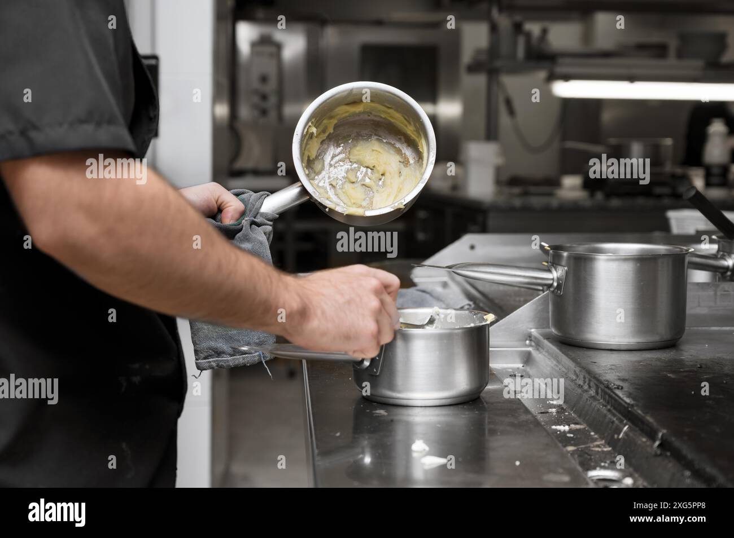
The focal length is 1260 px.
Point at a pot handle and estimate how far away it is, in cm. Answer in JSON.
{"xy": [510, 274], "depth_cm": 161.8}
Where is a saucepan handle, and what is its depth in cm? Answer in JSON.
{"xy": [305, 354], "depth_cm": 139.6}
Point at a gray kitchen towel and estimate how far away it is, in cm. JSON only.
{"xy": [227, 337], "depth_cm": 150.8}
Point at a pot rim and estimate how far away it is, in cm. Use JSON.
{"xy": [362, 87], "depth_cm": 151.1}
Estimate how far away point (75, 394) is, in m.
1.393
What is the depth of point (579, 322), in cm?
157.9
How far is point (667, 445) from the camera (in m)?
1.272
